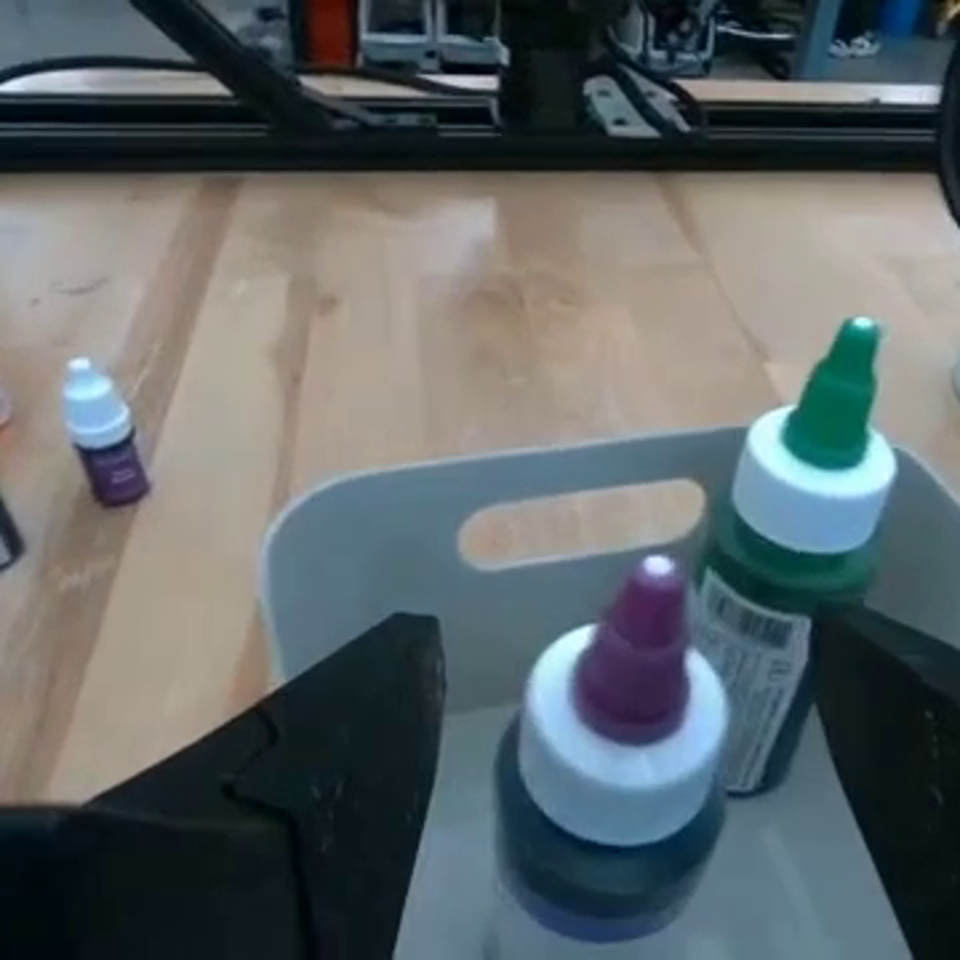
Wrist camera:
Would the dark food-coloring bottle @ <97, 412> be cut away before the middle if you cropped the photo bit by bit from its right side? no
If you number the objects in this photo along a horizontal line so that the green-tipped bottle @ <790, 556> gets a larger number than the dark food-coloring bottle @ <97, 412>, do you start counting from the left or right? left
